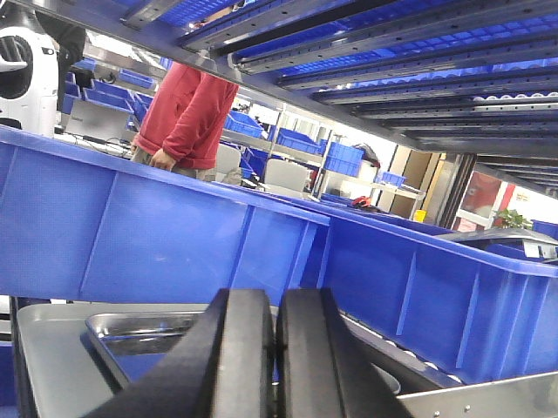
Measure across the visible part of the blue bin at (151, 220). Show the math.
True size ~ 16.4 cm
Opposite edges: (129, 301), (165, 171)
Size in the image = sqrt((165 - 129)**2 + (301 - 171)**2) = 135 px
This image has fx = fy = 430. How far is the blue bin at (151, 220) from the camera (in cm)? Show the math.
Distance = focal length * true size / size in the image = 430 * 16.4 / 135 = 52.2 cm
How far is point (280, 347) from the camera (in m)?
0.096
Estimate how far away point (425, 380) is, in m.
0.554
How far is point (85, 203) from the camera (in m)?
0.488
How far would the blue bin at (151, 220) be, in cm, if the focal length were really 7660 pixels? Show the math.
Distance = focal length * true size / size in the image = 7660 * 16.4 / 135 = 930.5 cm
